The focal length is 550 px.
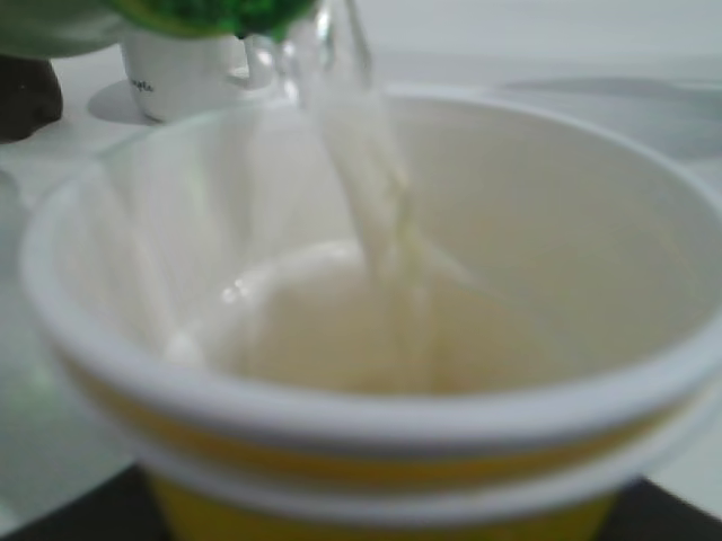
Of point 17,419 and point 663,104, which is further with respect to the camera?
point 663,104

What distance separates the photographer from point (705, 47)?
1.263 ft

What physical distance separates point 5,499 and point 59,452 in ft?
0.05

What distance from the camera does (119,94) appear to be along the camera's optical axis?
0.36 meters

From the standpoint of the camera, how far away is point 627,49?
0.39 metres

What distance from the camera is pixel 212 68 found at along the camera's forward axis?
1.028 feet

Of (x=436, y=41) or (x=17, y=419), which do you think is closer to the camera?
(x=17, y=419)

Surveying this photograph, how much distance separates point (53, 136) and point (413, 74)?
0.22m

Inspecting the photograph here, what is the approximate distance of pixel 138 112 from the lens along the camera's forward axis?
0.34 metres

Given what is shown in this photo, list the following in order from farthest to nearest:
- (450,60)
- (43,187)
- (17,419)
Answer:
1. (450,60)
2. (43,187)
3. (17,419)

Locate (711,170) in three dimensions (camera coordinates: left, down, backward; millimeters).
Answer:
(-165, -38, -264)

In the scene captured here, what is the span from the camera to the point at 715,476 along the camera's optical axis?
0.14 metres

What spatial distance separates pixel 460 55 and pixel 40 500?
0.35 meters

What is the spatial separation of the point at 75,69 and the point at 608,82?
360 millimetres

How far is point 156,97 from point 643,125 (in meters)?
0.27

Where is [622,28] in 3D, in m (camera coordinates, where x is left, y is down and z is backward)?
(-0.195, -0.167, -0.418)

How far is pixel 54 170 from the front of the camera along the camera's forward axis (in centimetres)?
28.6

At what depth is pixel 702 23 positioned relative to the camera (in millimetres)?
422

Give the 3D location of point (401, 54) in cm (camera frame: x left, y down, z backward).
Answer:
(-2.9, -14.2, -40.0)

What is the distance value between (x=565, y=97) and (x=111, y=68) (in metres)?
0.31

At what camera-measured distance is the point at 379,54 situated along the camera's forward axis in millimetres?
402

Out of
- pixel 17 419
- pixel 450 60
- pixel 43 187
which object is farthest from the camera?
pixel 450 60

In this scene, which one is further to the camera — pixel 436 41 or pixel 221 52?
pixel 436 41
